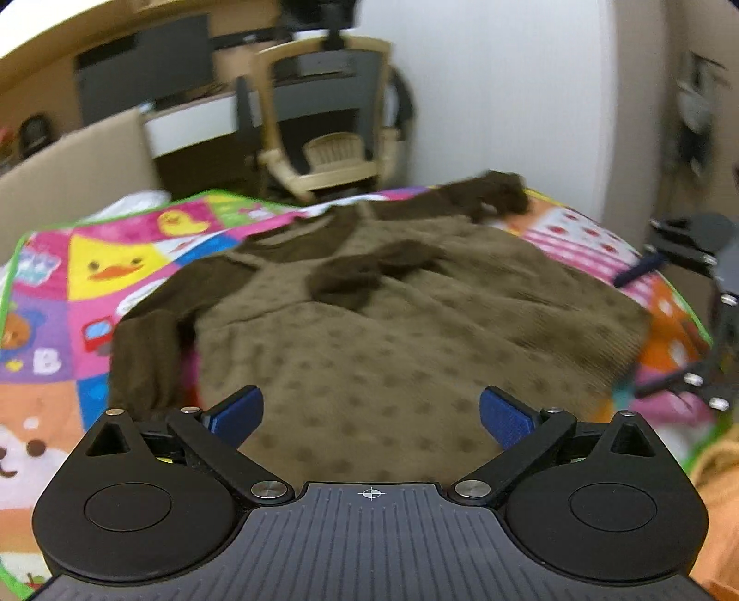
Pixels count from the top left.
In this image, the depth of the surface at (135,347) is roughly 0.26m.
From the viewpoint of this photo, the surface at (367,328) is 0.27m away.
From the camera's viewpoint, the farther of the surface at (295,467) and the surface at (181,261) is the surface at (181,261).
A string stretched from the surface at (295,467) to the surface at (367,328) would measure 0.12m.
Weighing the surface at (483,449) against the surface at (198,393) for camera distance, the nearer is the surface at (483,449).
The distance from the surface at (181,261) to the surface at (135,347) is 0.23m.
